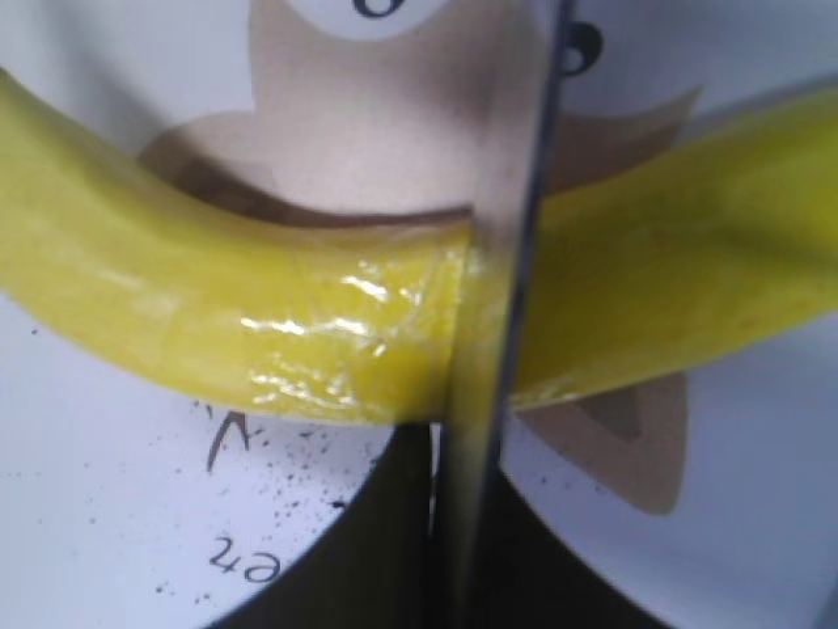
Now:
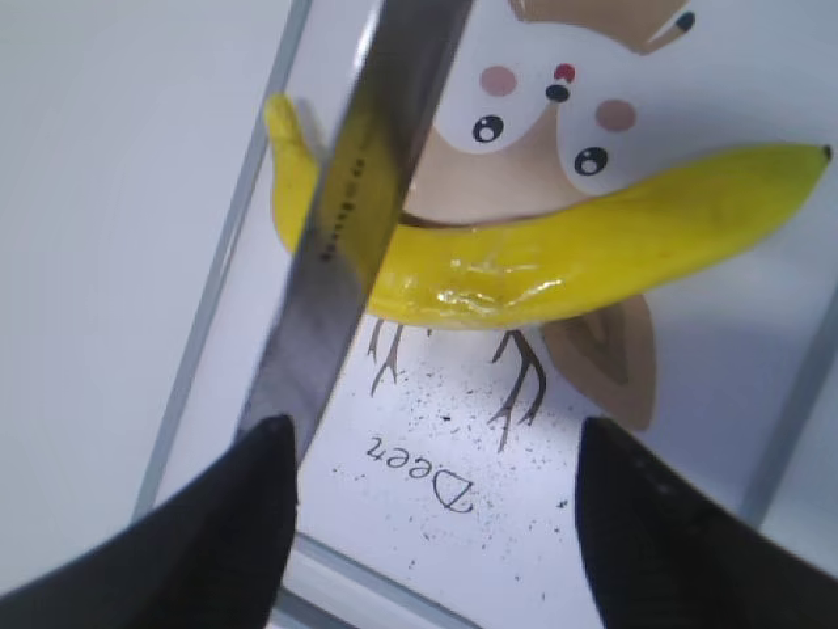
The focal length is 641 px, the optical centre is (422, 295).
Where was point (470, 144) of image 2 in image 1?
[347, 20]
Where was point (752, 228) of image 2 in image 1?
out of view
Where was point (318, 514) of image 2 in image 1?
out of view
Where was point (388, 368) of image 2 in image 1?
[233, 426]
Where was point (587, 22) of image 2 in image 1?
out of view
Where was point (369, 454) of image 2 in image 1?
[215, 562]
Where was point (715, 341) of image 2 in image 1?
[784, 365]
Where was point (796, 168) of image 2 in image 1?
out of view
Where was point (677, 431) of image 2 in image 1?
[717, 511]
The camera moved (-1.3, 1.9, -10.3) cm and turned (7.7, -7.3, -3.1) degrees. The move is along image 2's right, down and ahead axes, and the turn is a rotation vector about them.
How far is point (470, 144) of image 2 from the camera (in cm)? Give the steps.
In image 1: (347, 20)
Lens distortion: small
Without the rotation = (347, 20) rotated by (-7.7, 7.3, 3.1) degrees = (443, 117)
Disparity in x = 443 − 470 = -27 px
Pixels from centre = 443 − 422 = 21 px
Depth = (focal length × move right − pixels from centre × move ahead) / disparity = (641 × (-1.3) − 21 × (-10.3)) / (-27) = (-833.3 − (-216.3)) / (-27) = -617 / (-27) = 22.9 cm
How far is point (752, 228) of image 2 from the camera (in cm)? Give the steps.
In image 1: out of view, so can't triangulate
Depth ≈ 18.8 cm
